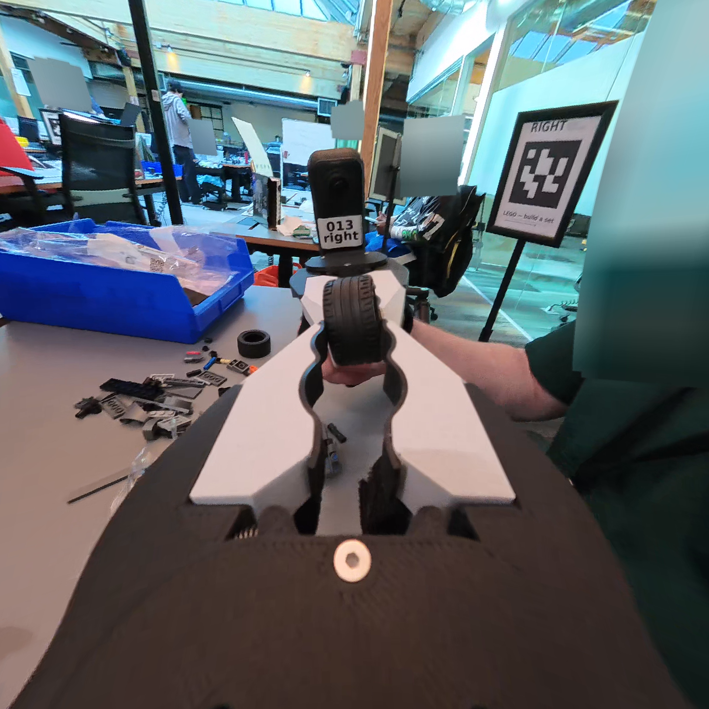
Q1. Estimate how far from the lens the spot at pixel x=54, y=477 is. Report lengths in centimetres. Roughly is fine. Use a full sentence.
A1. The spot at pixel x=54, y=477 has a depth from the camera of 24 cm.

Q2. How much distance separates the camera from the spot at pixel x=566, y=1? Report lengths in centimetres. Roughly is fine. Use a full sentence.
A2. From the viewpoint of this photo, the spot at pixel x=566, y=1 is 232 cm away.

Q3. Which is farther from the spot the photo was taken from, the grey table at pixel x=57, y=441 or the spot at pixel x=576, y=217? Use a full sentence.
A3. Ranking the grey table at pixel x=57, y=441 and the spot at pixel x=576, y=217 by depth, the farther comes out as the spot at pixel x=576, y=217.

